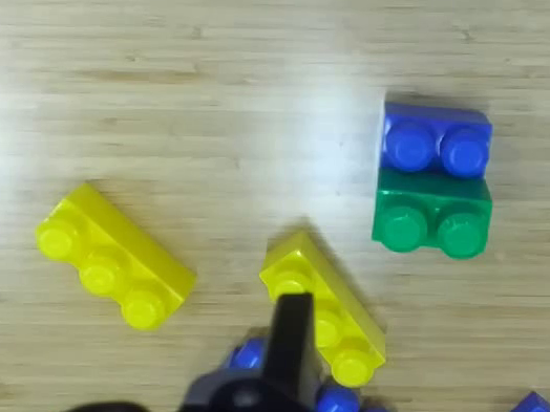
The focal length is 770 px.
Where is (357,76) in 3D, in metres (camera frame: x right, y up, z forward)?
(0.051, 0.080, 0.471)

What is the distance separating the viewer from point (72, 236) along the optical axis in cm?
46.8

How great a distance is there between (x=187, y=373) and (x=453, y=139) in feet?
0.841

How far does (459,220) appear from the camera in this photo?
39.1 centimetres

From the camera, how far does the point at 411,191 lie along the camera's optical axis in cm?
40.7

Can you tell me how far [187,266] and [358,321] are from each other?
0.398 ft

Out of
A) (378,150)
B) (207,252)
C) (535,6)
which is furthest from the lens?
(207,252)

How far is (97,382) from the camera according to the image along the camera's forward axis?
55.8 cm

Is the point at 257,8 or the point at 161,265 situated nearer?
the point at 257,8

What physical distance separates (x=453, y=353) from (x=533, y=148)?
0.153 metres

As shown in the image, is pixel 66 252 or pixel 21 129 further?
pixel 21 129

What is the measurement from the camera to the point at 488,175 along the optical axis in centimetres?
47.9

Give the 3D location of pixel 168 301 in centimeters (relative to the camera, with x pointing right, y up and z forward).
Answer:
(-6.4, -5.9, 48.8)

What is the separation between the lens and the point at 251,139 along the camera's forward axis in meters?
0.491

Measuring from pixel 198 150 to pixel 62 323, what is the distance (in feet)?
0.517

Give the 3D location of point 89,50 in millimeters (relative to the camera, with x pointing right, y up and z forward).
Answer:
(-109, 93, 486)

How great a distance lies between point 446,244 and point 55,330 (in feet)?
0.953

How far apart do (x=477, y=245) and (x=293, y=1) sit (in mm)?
184

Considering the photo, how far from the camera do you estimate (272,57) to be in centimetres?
47.4

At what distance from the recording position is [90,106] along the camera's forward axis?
0.497 metres

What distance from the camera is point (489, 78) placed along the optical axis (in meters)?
0.461

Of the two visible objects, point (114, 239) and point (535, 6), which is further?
point (114, 239)

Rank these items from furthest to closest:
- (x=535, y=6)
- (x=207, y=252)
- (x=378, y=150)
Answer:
(x=207, y=252)
(x=378, y=150)
(x=535, y=6)
